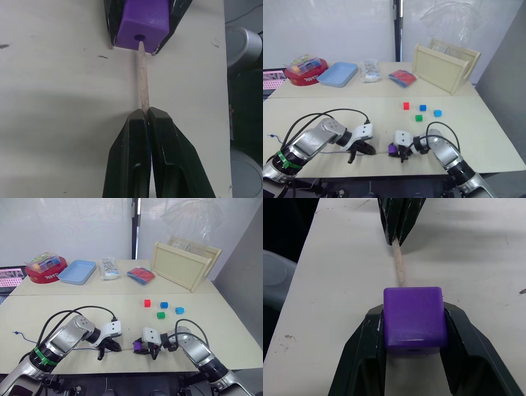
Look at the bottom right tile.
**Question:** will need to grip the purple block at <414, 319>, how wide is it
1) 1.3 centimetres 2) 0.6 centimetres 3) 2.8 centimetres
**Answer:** 3

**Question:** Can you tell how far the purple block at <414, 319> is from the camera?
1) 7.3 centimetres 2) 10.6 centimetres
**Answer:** 1

